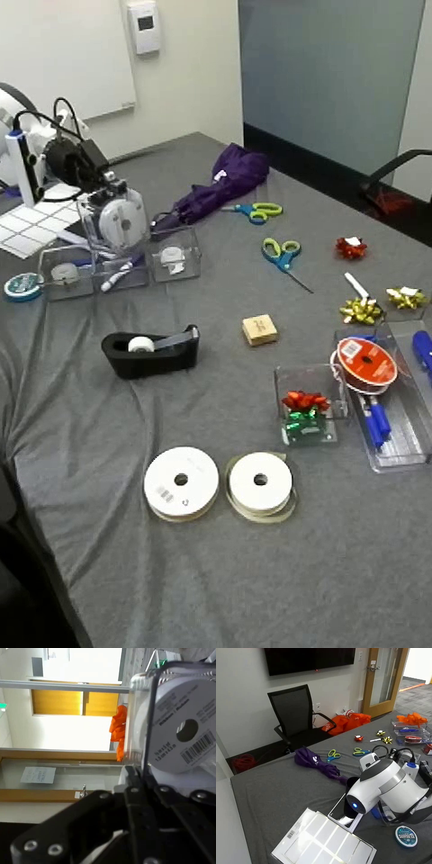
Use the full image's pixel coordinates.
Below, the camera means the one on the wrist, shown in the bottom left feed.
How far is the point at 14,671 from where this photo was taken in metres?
3.120

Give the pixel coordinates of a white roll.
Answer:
[201, 726]

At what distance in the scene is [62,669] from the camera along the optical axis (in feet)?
11.049

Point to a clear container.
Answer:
(150,719)

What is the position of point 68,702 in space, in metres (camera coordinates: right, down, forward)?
(-0.674, -0.915, 3.759)

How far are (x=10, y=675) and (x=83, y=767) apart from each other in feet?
5.584

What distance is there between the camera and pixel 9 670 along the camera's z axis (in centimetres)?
310.6

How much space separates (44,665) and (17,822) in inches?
88.85

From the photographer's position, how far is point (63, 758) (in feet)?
10.201

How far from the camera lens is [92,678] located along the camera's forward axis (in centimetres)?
355.2

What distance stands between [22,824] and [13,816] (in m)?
0.140

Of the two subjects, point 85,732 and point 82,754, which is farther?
point 85,732

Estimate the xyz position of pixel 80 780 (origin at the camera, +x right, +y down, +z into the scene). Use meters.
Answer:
(-0.358, 0.315, 2.781)

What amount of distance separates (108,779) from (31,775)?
972mm

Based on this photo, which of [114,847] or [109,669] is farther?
[109,669]

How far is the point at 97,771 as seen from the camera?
301.5cm

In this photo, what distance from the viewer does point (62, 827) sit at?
0.093 m

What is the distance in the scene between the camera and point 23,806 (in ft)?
7.330
